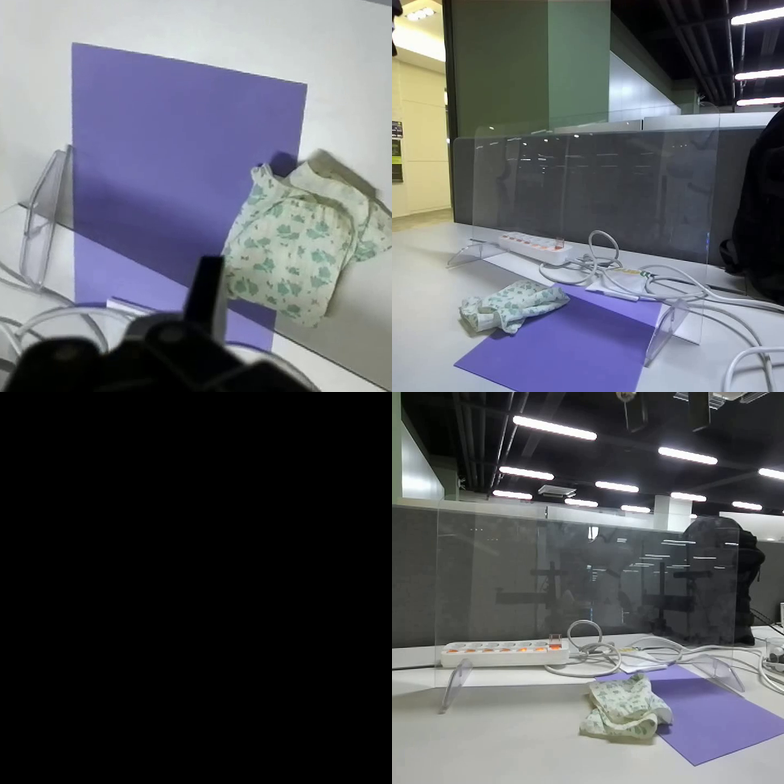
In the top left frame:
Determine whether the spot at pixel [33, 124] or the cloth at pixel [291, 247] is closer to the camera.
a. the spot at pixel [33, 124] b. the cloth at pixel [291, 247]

b

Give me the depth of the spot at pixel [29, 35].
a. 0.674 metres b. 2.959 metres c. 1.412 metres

a

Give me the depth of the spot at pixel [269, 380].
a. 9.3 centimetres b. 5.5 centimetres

a

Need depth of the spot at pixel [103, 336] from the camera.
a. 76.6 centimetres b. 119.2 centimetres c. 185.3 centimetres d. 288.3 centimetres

a

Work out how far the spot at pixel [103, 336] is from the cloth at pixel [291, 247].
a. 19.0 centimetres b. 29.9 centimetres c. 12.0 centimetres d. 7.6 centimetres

b

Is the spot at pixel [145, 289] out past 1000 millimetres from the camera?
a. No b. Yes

a

